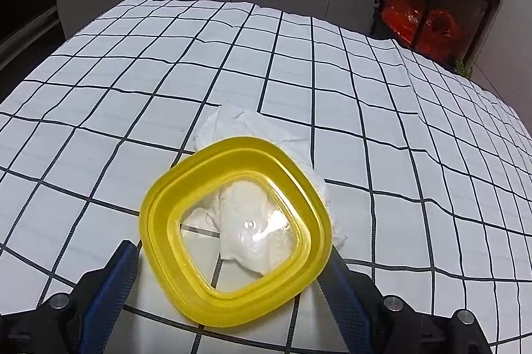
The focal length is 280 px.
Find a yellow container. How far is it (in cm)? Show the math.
Pixel: (254, 160)
Edges: (155, 275), (312, 187)
Size in the image = sqrt((312 - 155)**2 + (275 - 187)**2) = 180 px
True size ~ 7.6 cm
Depth = focal length * true size / size in the image = 280 * 7.6 / 180 = 11.8 cm
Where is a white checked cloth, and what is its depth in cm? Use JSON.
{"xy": [445, 202], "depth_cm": 15.1}
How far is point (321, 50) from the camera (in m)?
0.255
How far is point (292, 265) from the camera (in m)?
0.106
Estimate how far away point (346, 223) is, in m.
0.139
